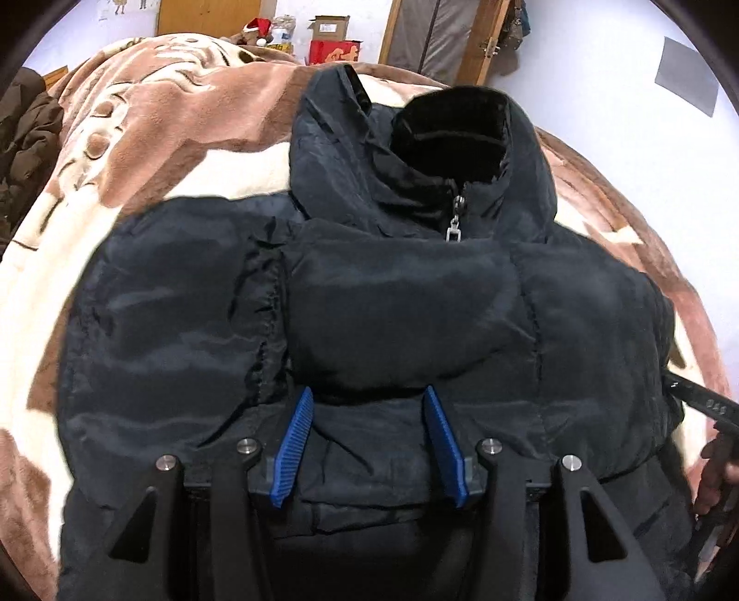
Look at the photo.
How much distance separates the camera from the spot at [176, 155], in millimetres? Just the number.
267
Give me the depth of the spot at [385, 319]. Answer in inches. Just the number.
4.2
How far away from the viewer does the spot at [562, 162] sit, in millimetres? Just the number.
502
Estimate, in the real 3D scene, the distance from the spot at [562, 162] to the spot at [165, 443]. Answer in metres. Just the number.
0.830
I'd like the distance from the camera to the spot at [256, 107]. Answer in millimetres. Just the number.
319
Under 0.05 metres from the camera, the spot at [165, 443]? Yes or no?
no
